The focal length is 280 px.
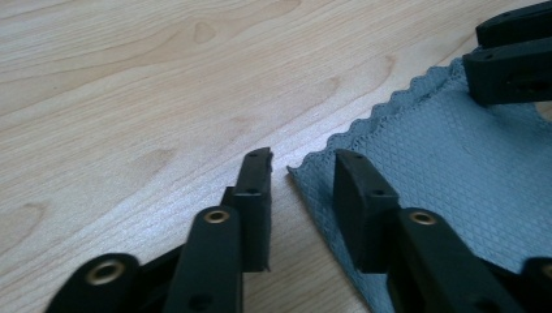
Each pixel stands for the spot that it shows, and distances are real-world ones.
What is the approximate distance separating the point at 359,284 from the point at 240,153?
0.221 ft

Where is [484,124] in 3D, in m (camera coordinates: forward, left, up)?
(0.129, -0.096, 0.015)

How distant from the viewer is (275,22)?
0.153m

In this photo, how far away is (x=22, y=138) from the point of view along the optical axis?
0.389 feet

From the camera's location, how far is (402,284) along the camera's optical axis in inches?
2.55

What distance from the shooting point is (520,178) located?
106 mm

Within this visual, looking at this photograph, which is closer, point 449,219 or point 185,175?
point 449,219

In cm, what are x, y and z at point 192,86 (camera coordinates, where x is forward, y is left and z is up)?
(13.3, 4.0, 3.3)

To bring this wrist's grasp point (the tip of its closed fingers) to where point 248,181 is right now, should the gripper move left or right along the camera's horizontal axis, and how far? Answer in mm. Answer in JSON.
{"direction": "left", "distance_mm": 17}

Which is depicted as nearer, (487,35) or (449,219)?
(449,219)

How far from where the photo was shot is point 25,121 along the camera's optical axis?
0.122 meters

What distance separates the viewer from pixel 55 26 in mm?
146

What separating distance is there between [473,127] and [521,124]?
1.21 inches

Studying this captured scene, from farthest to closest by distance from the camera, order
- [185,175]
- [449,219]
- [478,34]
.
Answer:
[478,34] > [185,175] > [449,219]

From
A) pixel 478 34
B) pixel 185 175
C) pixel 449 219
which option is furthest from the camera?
pixel 478 34

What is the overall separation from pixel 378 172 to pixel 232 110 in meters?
0.073

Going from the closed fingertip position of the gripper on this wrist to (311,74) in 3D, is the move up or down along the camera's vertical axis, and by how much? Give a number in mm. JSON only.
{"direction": "up", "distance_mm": 47}

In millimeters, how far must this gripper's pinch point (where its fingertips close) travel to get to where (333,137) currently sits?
22

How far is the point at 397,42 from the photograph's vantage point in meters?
0.150

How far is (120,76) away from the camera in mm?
134

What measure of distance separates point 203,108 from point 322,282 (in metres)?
0.087

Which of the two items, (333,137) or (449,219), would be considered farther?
(333,137)

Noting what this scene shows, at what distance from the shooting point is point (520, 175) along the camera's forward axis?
4.23 inches

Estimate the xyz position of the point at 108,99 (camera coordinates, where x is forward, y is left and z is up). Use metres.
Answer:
(0.128, 0.076, 0.026)

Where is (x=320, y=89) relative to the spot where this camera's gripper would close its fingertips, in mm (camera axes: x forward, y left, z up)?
(22, -12, 40)

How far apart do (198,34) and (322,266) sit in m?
0.126

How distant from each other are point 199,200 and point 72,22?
0.122 m
